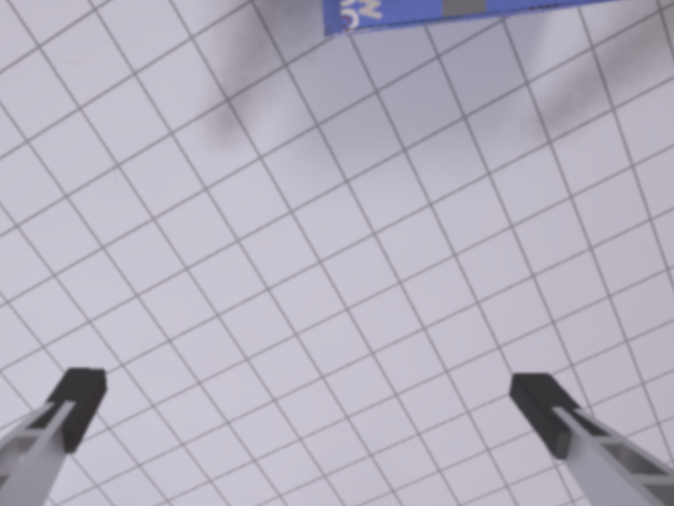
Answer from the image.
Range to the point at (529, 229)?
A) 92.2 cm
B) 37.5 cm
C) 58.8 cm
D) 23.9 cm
D) 23.9 cm
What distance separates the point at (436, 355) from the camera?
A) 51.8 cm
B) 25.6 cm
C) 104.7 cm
B) 25.6 cm
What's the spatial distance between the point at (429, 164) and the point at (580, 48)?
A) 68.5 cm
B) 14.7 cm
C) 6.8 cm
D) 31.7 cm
C) 6.8 cm
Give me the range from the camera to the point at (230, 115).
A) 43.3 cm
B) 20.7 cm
B) 20.7 cm
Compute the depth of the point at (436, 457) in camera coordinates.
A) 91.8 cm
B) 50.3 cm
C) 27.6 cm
C) 27.6 cm
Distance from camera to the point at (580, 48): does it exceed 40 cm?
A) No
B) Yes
A) No
